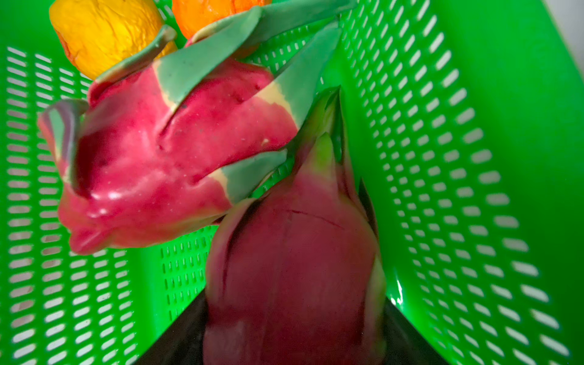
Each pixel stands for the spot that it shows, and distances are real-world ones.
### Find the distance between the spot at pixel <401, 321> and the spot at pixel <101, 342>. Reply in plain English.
It comes to 0.189 m.

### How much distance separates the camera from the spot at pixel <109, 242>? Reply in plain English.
I'd say 0.099 m.

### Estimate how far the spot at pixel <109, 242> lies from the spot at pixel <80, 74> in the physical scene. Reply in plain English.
Just about 0.154 m.

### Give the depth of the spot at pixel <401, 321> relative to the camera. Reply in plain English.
Its depth is about 0.071 m.

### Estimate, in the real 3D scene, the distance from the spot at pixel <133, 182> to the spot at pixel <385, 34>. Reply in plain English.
Somewhere around 0.139 m.

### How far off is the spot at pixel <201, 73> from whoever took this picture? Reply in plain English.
0.086 m from the camera.

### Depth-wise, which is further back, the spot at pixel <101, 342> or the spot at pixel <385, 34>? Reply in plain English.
The spot at pixel <101, 342> is the more distant one.

